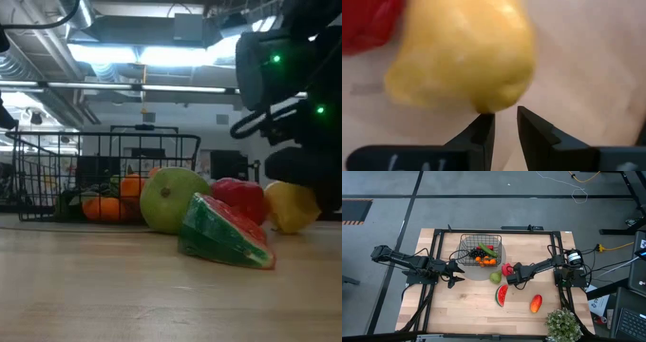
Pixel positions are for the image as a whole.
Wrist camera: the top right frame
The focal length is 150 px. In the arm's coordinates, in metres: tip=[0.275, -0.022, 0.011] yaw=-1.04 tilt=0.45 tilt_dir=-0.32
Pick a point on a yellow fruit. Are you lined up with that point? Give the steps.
Yellow fruit: pixel (465, 52)
Where the gripper would land: (497, 106)
Error right in the image ≈ -0.035 m
Error up in the image ≈ 0.036 m
Image right, in the arm's axes = (cos(yaw), sin(yaw)) = (cos(-1.04), sin(-1.04)) = (0.506, -0.862)
Image up, in the arm's axes = (-sin(yaw), cos(yaw)) = (0.862, 0.506)
Move = error right × image right + error up × image up = -0.035 × (0.506, -0.862) + 0.036 × (0.862, 0.506) = (0.013, 0.048) m
Goal = tip + move = (0.275, -0.022) + (0.013, 0.048) = (0.288, 0.026) m
Distance to move = √(0.013² + 0.048²) = 0.050 m
Lined up (within 0.02 m)? 0.050 ≥ 0.02, so no
